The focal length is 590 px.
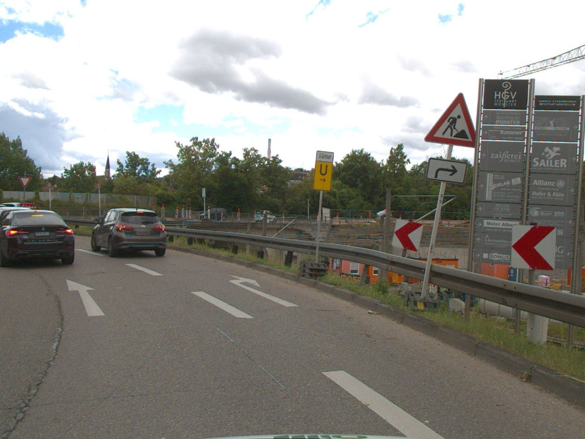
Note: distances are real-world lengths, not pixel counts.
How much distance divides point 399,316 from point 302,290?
141 inches

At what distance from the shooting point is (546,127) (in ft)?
27.3

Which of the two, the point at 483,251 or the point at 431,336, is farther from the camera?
the point at 483,251

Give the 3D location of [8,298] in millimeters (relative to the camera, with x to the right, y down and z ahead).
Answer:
(-5019, 1335, 10421)

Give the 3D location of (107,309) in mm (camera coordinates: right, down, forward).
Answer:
(-2909, 1350, 9260)

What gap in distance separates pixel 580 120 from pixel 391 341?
13.3 feet

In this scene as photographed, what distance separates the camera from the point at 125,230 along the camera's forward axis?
18.4 m

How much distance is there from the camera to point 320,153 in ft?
42.8

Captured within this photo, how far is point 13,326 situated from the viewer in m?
7.89

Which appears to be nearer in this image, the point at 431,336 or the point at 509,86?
the point at 431,336

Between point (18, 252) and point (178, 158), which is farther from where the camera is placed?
point (178, 158)

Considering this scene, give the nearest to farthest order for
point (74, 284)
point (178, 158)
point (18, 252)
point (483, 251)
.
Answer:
point (483, 251) → point (74, 284) → point (18, 252) → point (178, 158)

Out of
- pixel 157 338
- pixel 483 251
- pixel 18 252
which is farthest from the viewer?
pixel 18 252

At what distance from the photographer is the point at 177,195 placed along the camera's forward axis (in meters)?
77.8

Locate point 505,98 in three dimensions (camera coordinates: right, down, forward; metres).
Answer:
(3.03, -1.64, 8.42)

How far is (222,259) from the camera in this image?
18.5 metres

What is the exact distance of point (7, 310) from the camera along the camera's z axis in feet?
30.2

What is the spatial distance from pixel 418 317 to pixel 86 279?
8163mm

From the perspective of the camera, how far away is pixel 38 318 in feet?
28.3

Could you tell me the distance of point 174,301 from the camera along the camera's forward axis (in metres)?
10.2

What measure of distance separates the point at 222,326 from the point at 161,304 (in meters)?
2.22

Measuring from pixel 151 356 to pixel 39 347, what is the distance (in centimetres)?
144

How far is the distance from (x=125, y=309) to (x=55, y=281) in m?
4.23
